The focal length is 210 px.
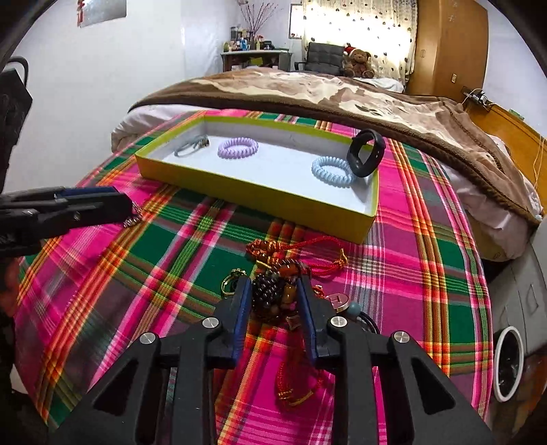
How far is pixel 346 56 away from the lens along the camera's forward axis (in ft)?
5.366

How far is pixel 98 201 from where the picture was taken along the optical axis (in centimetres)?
9.0

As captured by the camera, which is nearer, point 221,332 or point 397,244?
point 221,332

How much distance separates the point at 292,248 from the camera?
0.540 feet

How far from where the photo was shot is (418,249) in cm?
16.4

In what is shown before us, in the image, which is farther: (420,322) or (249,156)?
(249,156)

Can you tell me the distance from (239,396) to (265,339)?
0.133ft

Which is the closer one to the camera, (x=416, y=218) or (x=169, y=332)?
(x=169, y=332)

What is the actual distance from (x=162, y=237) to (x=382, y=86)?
7.807 ft

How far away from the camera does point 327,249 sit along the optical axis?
0.165m

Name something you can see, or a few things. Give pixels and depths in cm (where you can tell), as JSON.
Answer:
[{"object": "yellow-rimmed box lid", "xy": [253, 195], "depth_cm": 17.7}, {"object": "blue coil tie", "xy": [332, 170]}, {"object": "dark bead bracelet", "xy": [268, 291]}, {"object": "purple coil tie", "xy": [238, 148]}, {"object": "white-rimmed bin", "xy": [509, 363]}, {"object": "black band", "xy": [366, 153]}]

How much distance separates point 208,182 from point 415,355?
0.197 m

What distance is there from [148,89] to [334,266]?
183.1 cm

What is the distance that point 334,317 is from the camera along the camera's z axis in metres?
0.077

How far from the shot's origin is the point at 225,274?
0.487 feet

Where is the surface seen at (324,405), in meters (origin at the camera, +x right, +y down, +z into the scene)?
(0.030, 0.102, 0.088)

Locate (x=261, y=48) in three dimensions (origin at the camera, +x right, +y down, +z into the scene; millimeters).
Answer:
(-128, -2162, 1821)

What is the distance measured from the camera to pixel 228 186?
182mm
